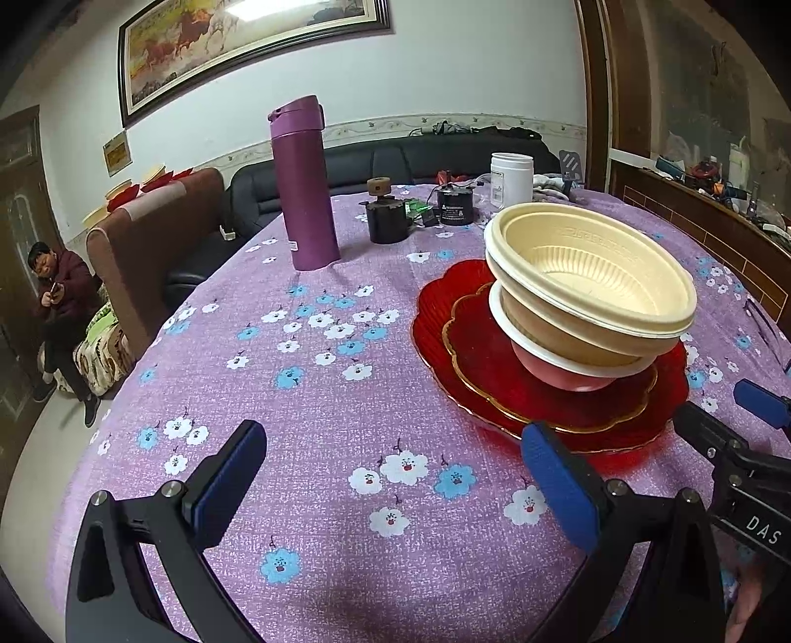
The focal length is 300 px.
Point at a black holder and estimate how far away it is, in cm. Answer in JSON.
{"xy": [388, 220], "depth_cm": 40.7}
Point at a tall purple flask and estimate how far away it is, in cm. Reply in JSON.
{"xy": [304, 183], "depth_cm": 31.9}
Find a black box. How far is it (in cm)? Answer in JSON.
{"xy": [455, 207], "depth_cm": 45.1}
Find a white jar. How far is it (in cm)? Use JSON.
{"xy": [511, 180], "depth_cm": 48.0}
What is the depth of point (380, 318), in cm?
28.2
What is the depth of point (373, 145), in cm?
136.7
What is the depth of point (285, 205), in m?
0.33
